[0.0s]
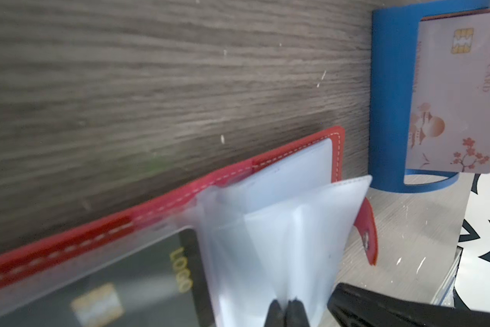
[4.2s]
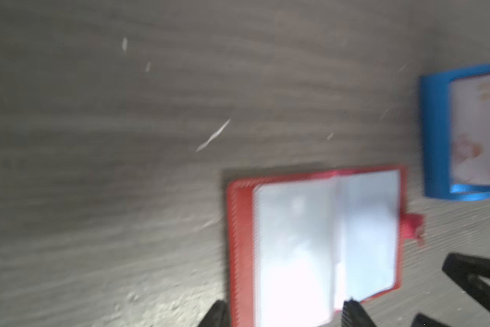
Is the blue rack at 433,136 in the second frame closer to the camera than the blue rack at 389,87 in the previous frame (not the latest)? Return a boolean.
false

